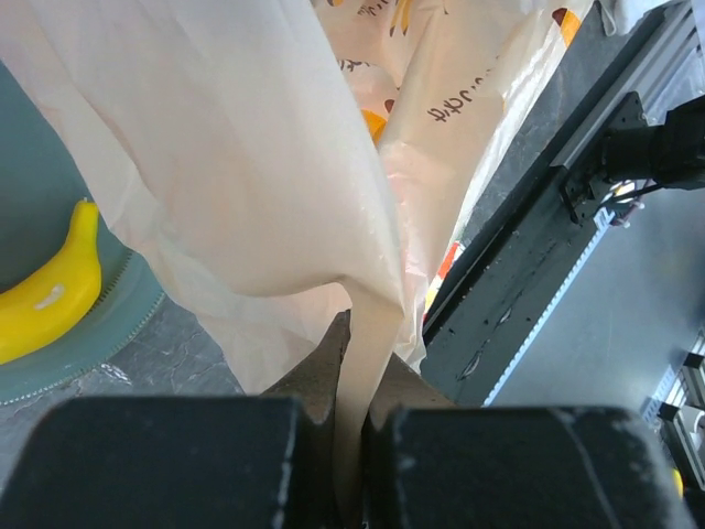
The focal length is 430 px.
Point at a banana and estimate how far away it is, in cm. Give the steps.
Location: (50, 302)
Opposite edges: (34, 272), (83, 314)
Span in pixels = sqrt((83 - 34)^2 + (314 - 272)^2) = 65 px
Physical span: about 3.2 cm
Depth = focal length * physical span / span in pixels = 430 * 3.2 / 65 = 21.2 cm
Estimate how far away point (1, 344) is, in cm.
21.1
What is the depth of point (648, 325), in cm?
67.8
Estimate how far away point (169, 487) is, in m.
0.029
